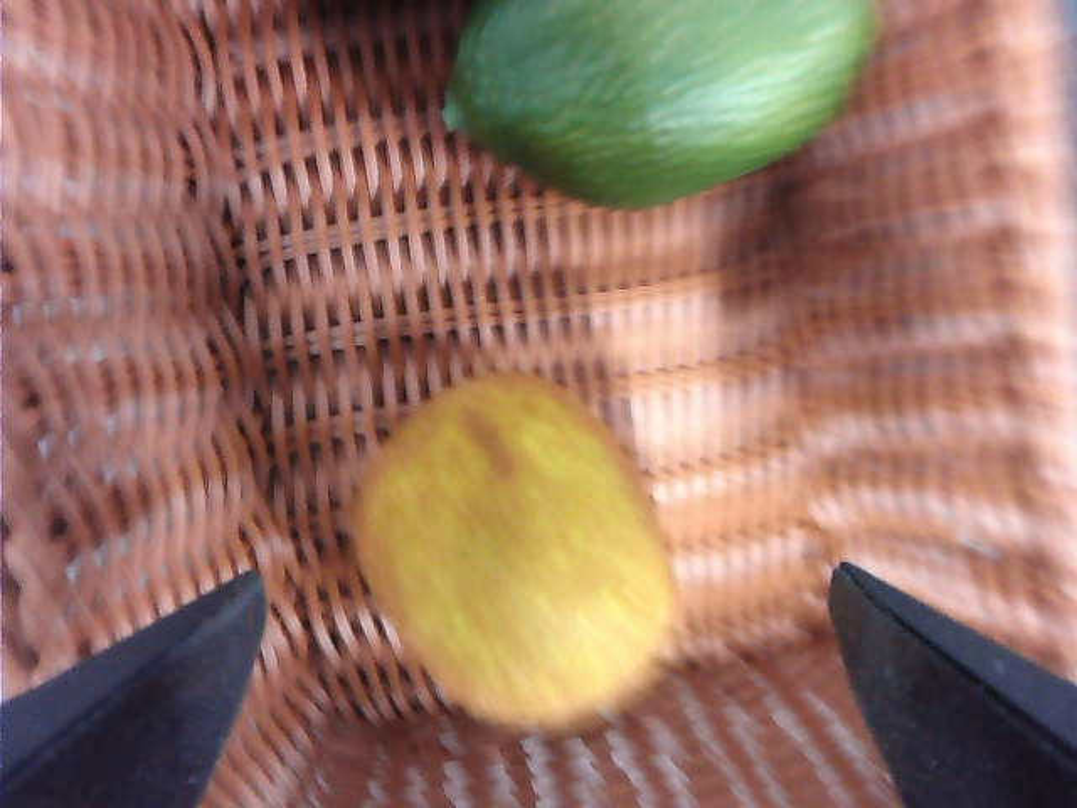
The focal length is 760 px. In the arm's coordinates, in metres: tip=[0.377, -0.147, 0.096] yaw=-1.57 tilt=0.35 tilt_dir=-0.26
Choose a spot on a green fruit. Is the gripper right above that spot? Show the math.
Green fruit: pixel (626, 101)
Where the gripper would land: (551, 573)
Gap right in the picture ≈ 0.014 m
Gap up in the picture ≈ 0.083 m
Picture right, in the arm's axes = (cos(yaw), sin(yaw)) = (cos(-1.57), sin(-1.57)) = (0.001, -1.000)
Picture up, in the arm's axes = (-sin(yaw), cos(yaw)) = (1.000, 0.001)
Move = gap right × picture right + gap up × picture up = 0.014 × (0.001, -1.000) + 0.083 × (1.000, 0.001) = (0.083, -0.014) m
New position = tip + move = (0.377, -0.147) + (0.083, -0.014) = (0.460, -0.161) m
Distance to move = √(0.083² + (-0.014)²) = 0.084 m
Lined up (within 0.02 m)? 0.084 ≥ 0.02, so no
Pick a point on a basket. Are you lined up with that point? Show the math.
Basket: pixel (259, 253)
Where the gripper would land: (551, 573)
Gap right in the picture ≈ -0.061 m
Gap up in the picture ≈ 0.064 m
Picture right, in the arm's axes = (cos(yaw), sin(yaw)) = (cos(-1.57), sin(-1.57)) = (0.001, -1.000)
Picture up, in the arm's axes = (-sin(yaw), cos(yaw)) = (1.000, 0.001)
Move = gap right × picture right + gap up × picture up = -0.061 × (0.001, -1.000) + 0.064 × (1.000, 0.001) = (0.064, 0.061) m
New position = tip + move = (0.377, -0.147) + (0.064, 0.061) = (0.441, -0.086) m
Distance to move = √(0.064² + 0.061²) = 0.088 m
Lined up (within 0.02 m)? 0.088 ≥ 0.02, so no
